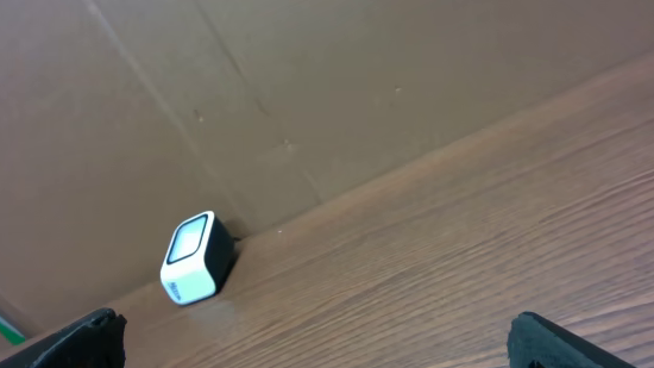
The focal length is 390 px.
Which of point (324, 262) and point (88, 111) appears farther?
point (88, 111)

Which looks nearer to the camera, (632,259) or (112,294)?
(632,259)

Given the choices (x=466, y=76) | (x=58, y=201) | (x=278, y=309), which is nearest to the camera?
(x=278, y=309)

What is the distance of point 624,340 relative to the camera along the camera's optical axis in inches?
9.47

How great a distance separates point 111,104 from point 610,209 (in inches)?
26.71

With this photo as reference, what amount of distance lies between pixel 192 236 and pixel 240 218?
10.6cm

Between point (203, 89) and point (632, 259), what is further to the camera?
point (203, 89)

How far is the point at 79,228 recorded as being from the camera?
0.74 metres

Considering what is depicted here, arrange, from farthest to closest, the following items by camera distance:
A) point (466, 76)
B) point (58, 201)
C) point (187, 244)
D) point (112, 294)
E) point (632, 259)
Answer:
point (112, 294) > point (58, 201) > point (187, 244) > point (466, 76) > point (632, 259)

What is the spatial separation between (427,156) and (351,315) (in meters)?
0.31

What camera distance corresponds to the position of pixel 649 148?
1.222 ft

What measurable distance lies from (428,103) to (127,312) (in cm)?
64.2

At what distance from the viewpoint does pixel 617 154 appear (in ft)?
1.28

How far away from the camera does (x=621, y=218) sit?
32.0 centimetres

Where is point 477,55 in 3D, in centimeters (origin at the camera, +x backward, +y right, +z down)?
(-54.7, 21.3, -18.2)

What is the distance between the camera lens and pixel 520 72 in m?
0.55

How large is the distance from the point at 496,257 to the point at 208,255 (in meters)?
0.40

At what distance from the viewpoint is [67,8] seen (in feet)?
1.83

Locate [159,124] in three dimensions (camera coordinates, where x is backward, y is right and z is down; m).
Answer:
(-0.630, -0.273, -0.097)

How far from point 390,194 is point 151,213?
0.45 metres

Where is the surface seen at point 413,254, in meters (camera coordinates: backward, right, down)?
(-0.420, 0.094, 0.077)

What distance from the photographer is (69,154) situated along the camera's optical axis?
0.67m

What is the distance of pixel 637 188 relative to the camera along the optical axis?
33.9 cm
